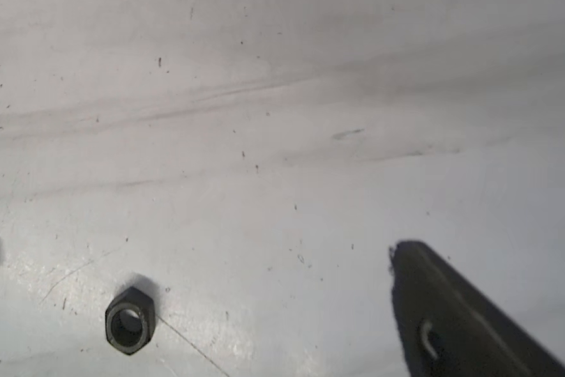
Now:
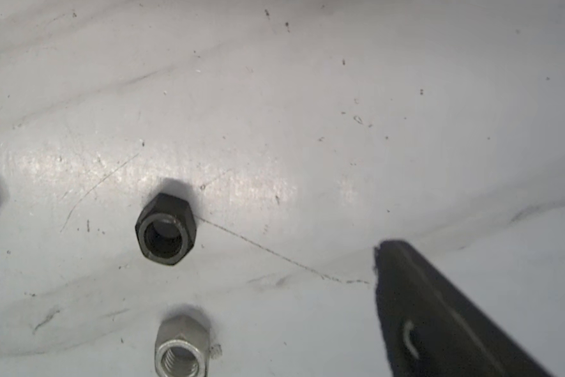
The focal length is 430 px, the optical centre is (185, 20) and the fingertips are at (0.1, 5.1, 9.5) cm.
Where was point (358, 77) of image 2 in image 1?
[305, 222]
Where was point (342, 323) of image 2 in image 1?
out of view
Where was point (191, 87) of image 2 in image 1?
[175, 200]
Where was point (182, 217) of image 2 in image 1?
[146, 312]
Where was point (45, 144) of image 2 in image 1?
[47, 221]
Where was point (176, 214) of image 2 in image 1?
[142, 307]
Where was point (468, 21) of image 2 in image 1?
[392, 197]
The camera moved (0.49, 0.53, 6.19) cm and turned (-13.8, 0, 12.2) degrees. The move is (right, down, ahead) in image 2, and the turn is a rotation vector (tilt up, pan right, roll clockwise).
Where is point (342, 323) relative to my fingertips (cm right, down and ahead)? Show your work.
Same point in image 1: out of view, so can't triangulate
Estimated depth: about 18.6 cm
Right of the camera: about 6.8 cm
Down from the camera: about 12.3 cm
Offset = (right, down, depth) - fingertips = (6.8, 12.3, 18.6) - (0.1, 5.1, 9.5) = (6.7, 7.2, 9.1) cm
Between the fingers? no
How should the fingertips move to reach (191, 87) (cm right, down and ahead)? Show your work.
Same point in image 1: (175, 200)
Lens distortion: small, but non-square pixels can throw off triangulation
Estimated depth: about 18.5 cm
Right of the camera: about 0.3 cm
Down from the camera: about 2.7 cm
Offset = (right, down, depth) - fingertips = (0.3, 2.7, 18.5) - (0.1, 5.1, 9.5) = (0.2, -2.4, 9.0) cm
Between the fingers? no
